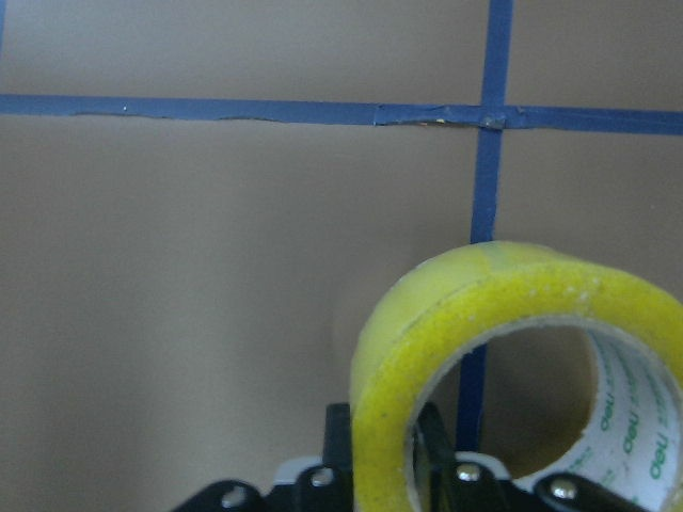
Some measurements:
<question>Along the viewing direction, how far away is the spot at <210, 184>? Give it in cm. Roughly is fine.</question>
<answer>23 centimeters</answer>
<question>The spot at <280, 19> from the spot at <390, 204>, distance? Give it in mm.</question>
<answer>99 millimeters</answer>
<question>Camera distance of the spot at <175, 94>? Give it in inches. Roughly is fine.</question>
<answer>9 inches</answer>
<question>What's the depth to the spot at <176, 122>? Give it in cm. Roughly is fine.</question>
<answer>23 centimeters</answer>
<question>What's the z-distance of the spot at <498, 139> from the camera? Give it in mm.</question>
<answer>211 millimeters</answer>
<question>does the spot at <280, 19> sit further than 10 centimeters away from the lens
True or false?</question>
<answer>true</answer>
